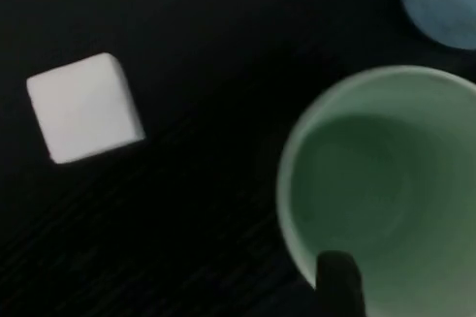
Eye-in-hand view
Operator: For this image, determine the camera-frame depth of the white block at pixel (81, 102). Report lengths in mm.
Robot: 238 mm
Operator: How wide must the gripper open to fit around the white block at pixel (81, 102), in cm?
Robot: 3.7 cm
